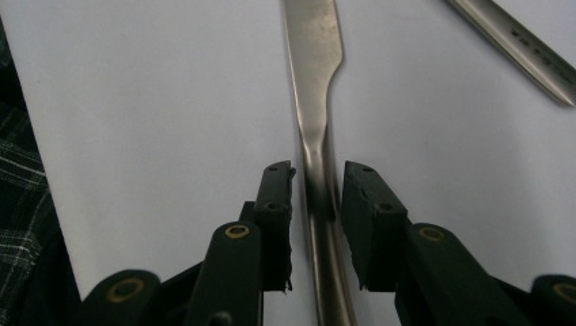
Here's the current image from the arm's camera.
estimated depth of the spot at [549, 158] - 11.1 cm
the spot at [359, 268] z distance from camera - 7.8 cm
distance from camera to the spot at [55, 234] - 18.4 cm
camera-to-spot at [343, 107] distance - 11.2 cm
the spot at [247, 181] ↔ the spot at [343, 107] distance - 4.7 cm
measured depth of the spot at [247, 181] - 12.0 cm
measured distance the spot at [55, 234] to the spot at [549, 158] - 26.0 cm
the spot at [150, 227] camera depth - 12.1 cm
